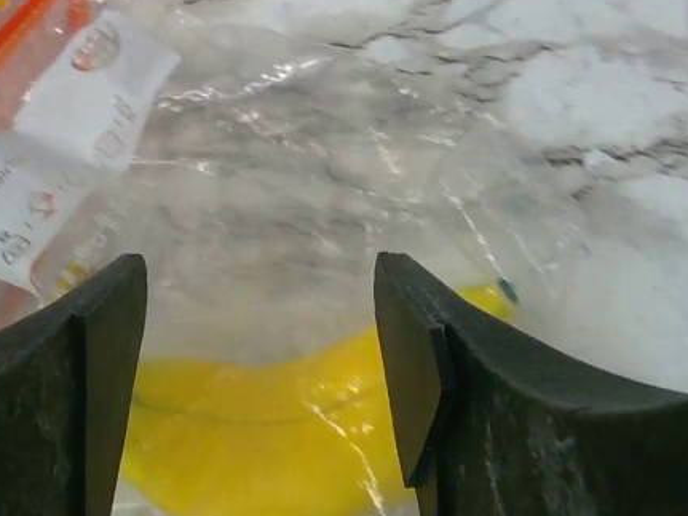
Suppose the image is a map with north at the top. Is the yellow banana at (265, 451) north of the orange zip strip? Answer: no
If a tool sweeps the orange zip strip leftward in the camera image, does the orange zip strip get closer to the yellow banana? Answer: no
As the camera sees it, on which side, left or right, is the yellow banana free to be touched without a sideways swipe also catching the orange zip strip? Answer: right
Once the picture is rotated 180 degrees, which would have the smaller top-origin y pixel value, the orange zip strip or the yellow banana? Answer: the yellow banana
